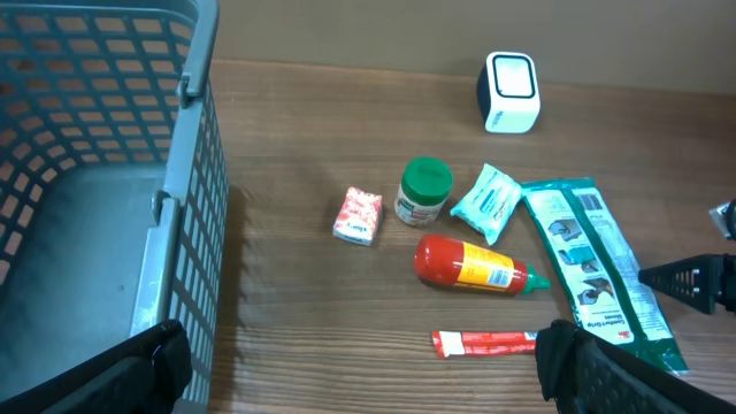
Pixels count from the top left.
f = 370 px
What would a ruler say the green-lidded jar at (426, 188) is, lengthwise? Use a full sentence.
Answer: The actual length of the green-lidded jar at (426, 188) is close to 9.8 cm.
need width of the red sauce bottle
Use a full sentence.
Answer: In reality, the red sauce bottle is 5.0 cm wide.
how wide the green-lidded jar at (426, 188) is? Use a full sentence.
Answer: The green-lidded jar at (426, 188) is roughly 6.2 cm across.
